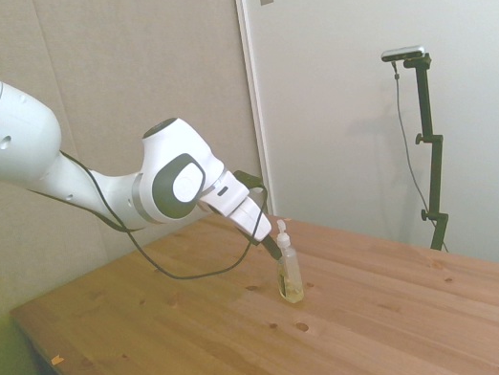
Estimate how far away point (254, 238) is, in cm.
83.1
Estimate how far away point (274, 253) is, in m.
0.756
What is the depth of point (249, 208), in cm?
65.8
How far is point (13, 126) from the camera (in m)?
0.413
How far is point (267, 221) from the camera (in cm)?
67.3
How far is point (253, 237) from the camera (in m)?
0.830
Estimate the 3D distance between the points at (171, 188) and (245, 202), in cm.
14.1
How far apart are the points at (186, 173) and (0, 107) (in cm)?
25.5
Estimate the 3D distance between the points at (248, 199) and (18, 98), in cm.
36.3
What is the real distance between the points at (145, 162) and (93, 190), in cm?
9.4
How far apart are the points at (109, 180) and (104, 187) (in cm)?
1.8
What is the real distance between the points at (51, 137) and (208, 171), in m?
0.261
